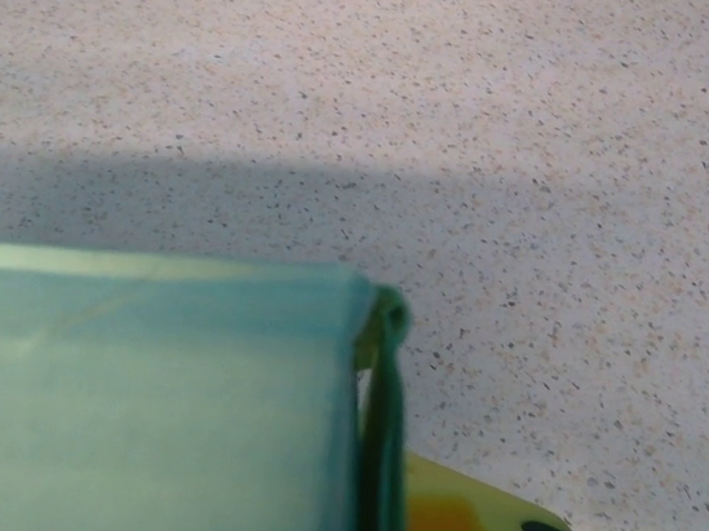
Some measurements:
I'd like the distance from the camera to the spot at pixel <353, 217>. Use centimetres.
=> 26 centimetres
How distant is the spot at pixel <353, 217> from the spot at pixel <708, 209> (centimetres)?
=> 18 centimetres
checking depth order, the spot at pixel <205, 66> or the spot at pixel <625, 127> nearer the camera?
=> the spot at pixel <625, 127>
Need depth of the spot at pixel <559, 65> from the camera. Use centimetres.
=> 31 centimetres
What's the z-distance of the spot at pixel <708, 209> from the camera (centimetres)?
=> 25 centimetres
